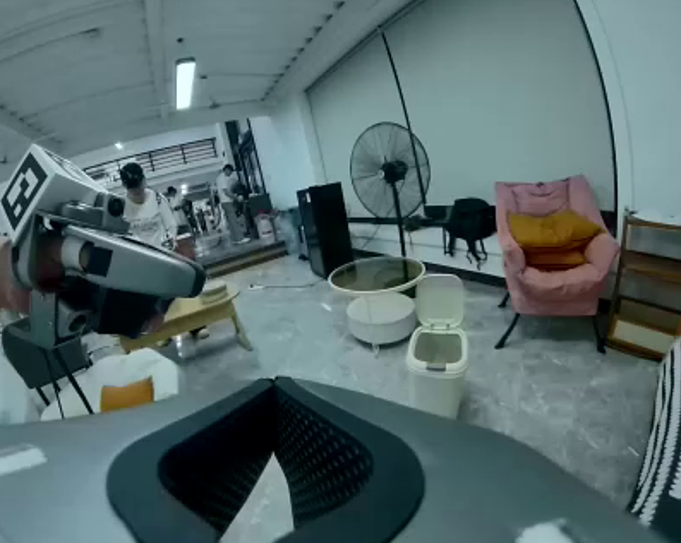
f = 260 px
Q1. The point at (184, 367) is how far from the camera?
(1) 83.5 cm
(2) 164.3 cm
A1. (2) 164.3 cm

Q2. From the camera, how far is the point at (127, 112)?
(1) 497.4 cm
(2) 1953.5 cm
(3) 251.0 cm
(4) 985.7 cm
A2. (3) 251.0 cm

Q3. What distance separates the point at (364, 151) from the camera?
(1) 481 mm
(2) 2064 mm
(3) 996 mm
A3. (2) 2064 mm

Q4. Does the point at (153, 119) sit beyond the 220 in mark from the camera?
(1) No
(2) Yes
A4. (1) No

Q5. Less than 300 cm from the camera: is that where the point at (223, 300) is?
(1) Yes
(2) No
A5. (1) Yes

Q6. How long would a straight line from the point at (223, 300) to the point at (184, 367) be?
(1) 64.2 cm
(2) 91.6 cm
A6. (1) 64.2 cm

